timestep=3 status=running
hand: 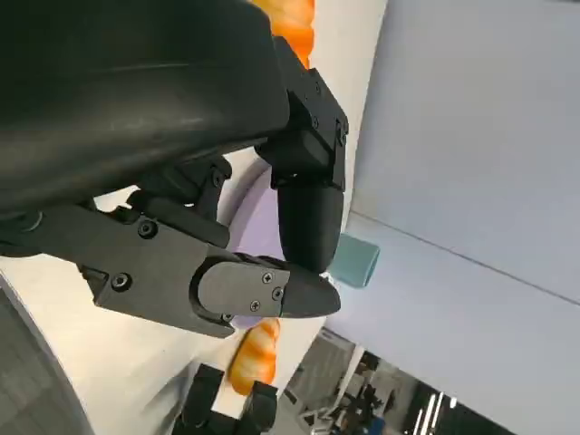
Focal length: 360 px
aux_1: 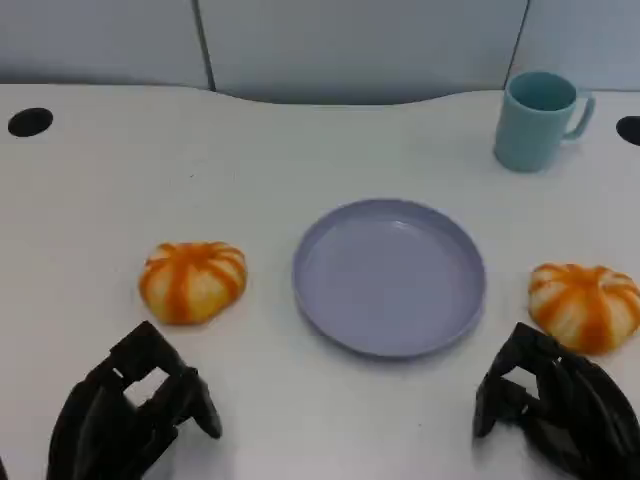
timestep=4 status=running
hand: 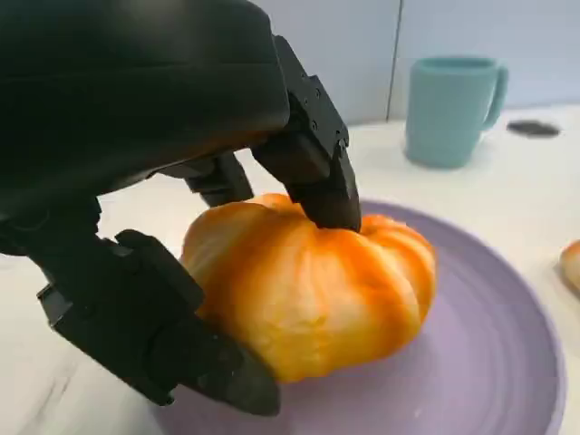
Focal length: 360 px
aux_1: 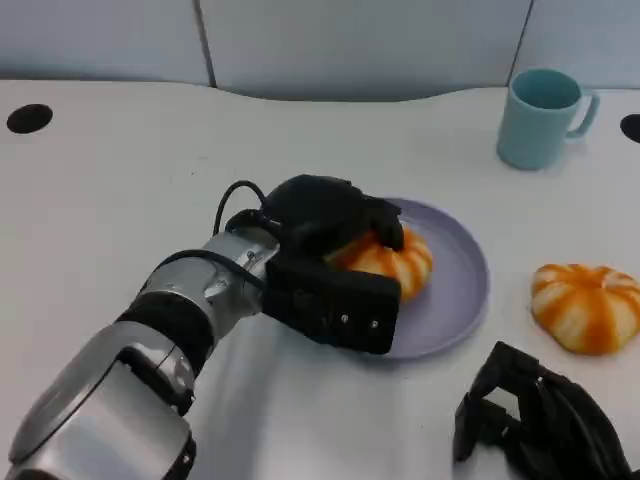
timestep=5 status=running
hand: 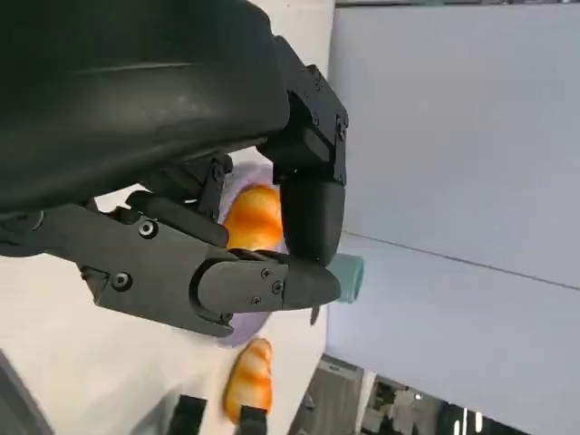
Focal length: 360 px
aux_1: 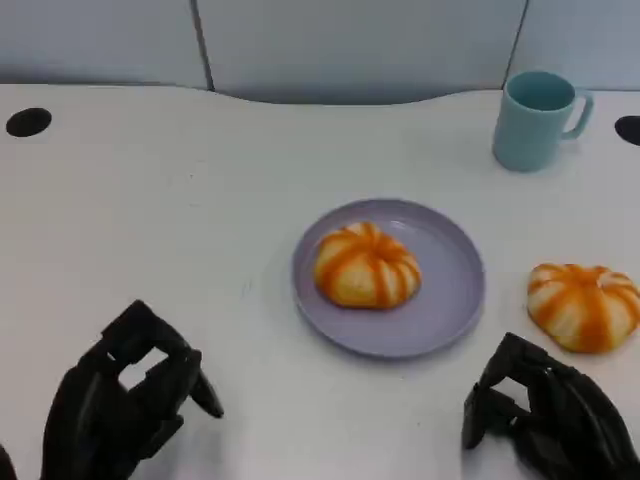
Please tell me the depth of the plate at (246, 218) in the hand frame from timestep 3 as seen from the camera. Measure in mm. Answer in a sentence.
Its depth is about 309 mm.

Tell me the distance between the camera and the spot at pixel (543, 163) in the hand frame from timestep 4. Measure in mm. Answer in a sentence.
The spot at pixel (543, 163) in the hand frame from timestep 4 sits about 361 mm away.

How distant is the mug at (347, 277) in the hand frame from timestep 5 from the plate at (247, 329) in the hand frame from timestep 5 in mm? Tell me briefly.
Roughly 206 mm.

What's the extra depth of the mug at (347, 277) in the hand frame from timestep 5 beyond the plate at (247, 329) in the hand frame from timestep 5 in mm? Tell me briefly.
Just about 147 mm.

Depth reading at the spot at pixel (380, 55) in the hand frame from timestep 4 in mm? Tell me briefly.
About 409 mm from the camera.

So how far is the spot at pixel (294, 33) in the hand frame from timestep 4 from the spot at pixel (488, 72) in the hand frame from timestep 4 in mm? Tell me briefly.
approx 199 mm

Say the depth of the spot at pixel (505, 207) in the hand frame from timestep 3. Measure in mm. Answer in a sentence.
It's 519 mm away.

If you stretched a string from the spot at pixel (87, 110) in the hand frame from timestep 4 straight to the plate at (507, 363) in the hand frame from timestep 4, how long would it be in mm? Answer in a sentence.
They're about 198 mm apart.

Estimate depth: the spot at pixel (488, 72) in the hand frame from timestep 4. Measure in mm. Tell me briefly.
Depth: 295 mm.

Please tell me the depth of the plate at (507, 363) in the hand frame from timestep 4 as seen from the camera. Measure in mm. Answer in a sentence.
I'd say 171 mm.

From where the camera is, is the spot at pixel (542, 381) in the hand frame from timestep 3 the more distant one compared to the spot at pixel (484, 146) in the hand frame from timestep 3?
Yes

